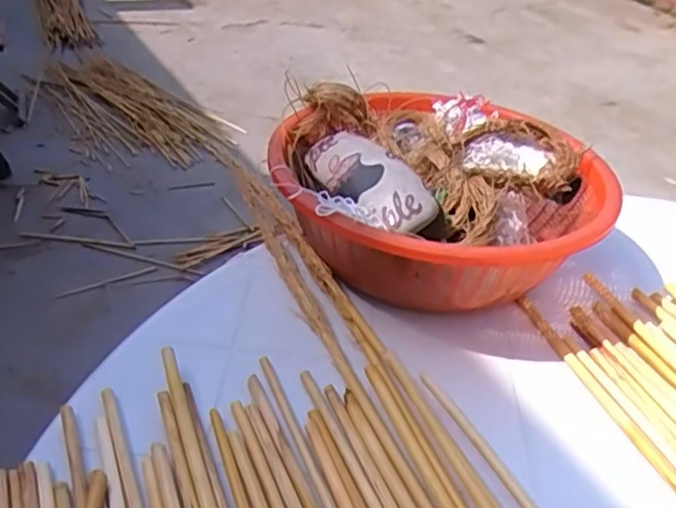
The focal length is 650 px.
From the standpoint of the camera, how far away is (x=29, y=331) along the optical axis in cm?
142.7

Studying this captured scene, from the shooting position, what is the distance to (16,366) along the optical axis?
133.2 centimetres

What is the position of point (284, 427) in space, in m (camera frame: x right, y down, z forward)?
(-0.033, 0.108, 0.396)

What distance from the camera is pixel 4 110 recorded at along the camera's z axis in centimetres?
228.8

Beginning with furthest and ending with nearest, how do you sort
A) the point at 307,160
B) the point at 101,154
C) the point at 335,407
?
1. the point at 101,154
2. the point at 307,160
3. the point at 335,407

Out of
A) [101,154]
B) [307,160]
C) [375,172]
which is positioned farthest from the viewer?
[101,154]

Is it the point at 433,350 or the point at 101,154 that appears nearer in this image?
the point at 433,350

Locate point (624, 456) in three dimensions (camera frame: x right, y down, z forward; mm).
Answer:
(177, 125, 402)

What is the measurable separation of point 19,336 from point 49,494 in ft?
3.94

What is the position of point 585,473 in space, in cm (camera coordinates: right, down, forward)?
(15.1, 13.4, 39.5)

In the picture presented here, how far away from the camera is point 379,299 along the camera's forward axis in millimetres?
502

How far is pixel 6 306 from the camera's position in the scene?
59.35 inches

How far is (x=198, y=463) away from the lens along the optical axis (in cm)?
35.8

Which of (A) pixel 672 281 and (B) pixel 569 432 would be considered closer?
(B) pixel 569 432

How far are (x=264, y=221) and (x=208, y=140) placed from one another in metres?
1.95

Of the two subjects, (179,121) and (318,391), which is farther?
(179,121)

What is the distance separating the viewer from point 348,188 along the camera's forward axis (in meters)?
0.46

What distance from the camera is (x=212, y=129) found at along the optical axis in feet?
7.78

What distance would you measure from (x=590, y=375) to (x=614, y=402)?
2.6 centimetres

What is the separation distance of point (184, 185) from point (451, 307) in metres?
1.59

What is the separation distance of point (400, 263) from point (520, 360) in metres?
0.12

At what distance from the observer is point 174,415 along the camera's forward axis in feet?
1.27

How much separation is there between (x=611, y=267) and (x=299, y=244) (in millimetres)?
268
